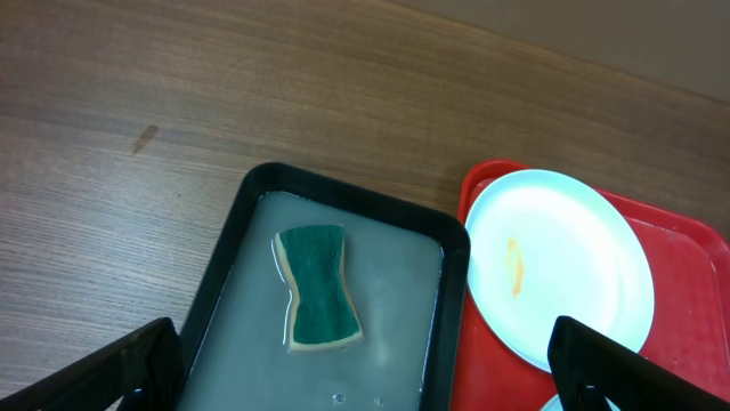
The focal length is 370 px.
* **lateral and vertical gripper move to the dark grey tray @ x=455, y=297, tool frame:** 71 mm to the right and 120 mm down
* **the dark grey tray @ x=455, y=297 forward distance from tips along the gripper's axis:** 160 mm
